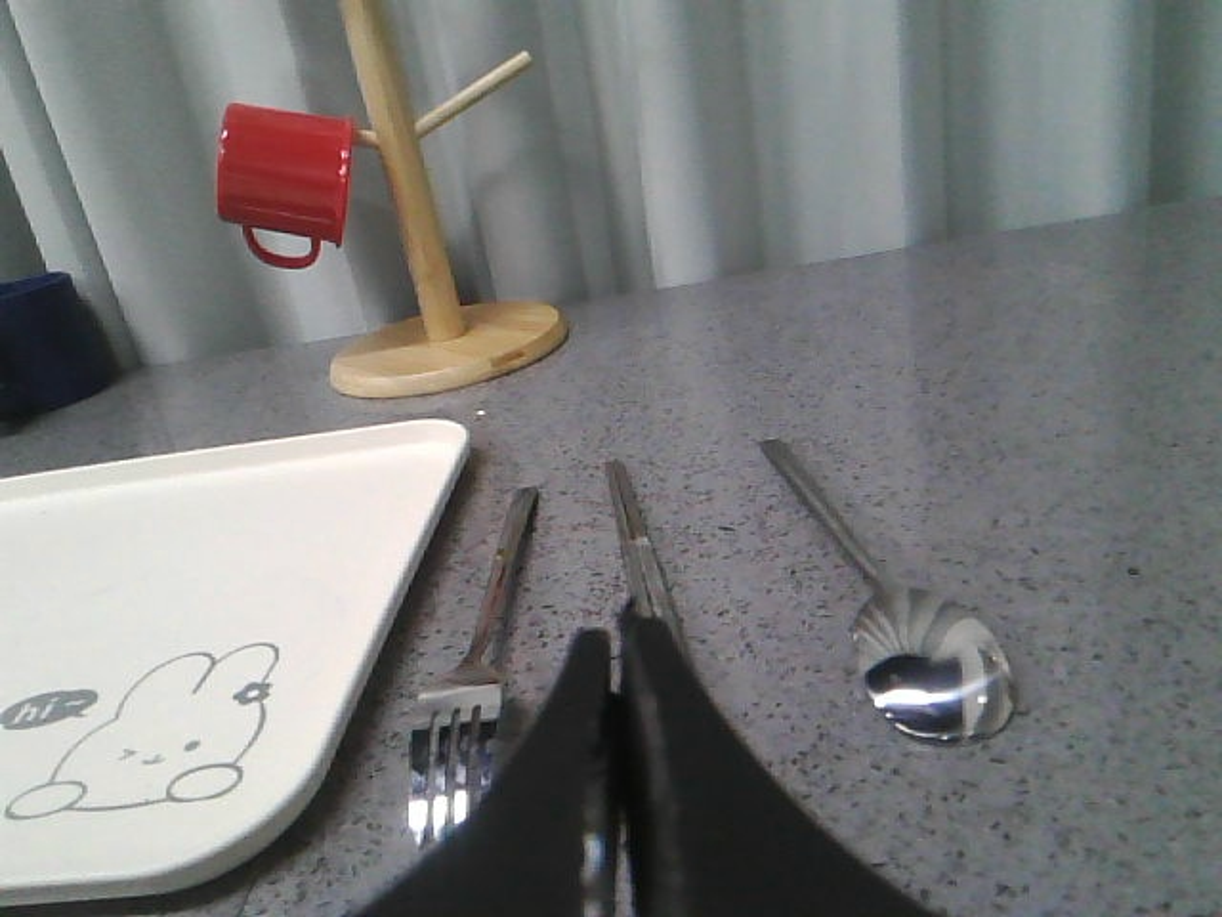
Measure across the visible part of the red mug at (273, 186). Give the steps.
True span ≈ 6.7 cm
Edges: (218, 179), (349, 197)
Apparent span = √((349 - 218)² + (197 - 179)²) = 132 px
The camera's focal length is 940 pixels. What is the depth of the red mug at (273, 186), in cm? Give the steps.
Distance = focal length × true span / apparent span = 940 × 6.7 / 132 = 47.7 cm
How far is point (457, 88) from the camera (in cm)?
62.0
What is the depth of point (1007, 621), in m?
0.264
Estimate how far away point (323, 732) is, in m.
0.248
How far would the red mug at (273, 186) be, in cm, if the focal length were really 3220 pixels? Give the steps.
Distance = focal length × true span / apparent span = 3220 × 6.7 / 132 = 163.4 cm
